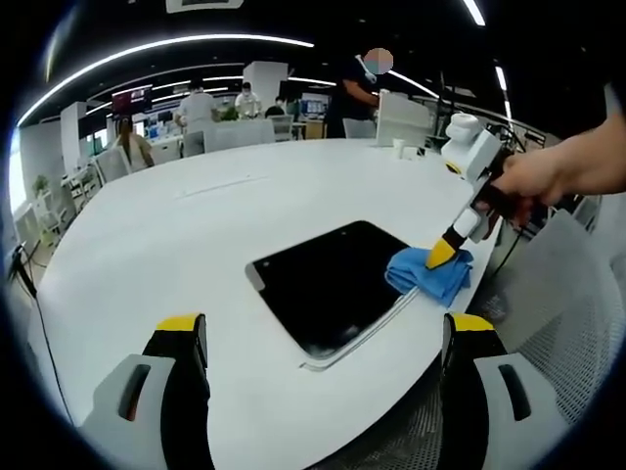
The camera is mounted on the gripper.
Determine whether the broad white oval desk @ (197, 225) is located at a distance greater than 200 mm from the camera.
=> Yes.
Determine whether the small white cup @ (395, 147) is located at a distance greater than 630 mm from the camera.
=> Yes.
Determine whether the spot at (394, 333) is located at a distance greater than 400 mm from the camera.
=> No.
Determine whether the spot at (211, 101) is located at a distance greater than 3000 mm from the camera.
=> No.
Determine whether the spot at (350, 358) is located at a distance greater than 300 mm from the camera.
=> No.
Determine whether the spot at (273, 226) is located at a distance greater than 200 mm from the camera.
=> Yes.
